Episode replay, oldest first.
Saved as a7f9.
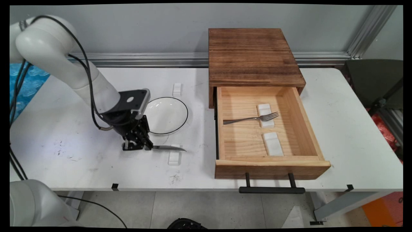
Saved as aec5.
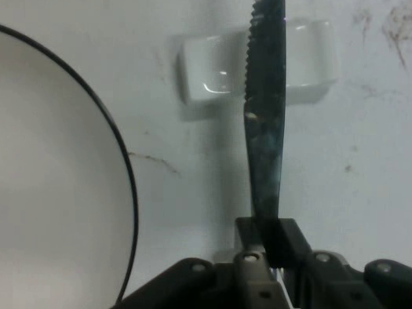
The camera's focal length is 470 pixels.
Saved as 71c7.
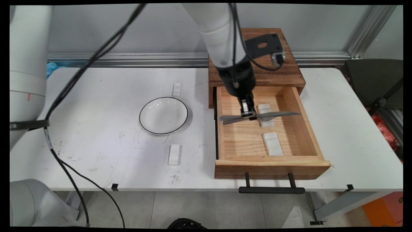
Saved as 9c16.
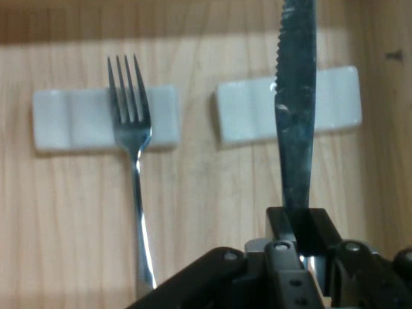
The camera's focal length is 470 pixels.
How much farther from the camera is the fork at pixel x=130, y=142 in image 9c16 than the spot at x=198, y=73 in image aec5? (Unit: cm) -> 10.8 cm
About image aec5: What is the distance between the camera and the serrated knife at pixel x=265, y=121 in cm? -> ~17.9 cm
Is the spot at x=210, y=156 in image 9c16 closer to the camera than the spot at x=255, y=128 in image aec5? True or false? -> false
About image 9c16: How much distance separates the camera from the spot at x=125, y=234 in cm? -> ~34.3 cm
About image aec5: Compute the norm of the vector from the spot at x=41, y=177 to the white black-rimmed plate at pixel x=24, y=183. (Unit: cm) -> ~0.9 cm
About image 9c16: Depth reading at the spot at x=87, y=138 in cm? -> ~33.8 cm
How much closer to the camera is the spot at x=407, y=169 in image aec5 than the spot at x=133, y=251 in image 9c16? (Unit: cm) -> 10.0 cm
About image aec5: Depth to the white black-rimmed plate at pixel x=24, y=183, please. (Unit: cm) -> ~22.9 cm
